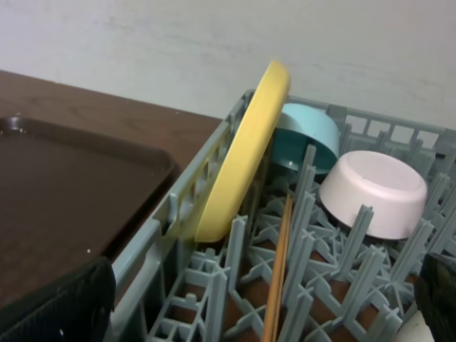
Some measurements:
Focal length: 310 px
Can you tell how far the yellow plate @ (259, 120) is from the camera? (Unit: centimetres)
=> ~23.1 centimetres
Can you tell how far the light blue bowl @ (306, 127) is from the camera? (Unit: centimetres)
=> ~35.4 centimetres
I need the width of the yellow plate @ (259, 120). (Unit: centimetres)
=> ~2.4 centimetres
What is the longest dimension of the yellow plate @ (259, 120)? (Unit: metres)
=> ~0.159 metres
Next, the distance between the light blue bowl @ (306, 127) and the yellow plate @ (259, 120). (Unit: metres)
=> ~0.134 metres
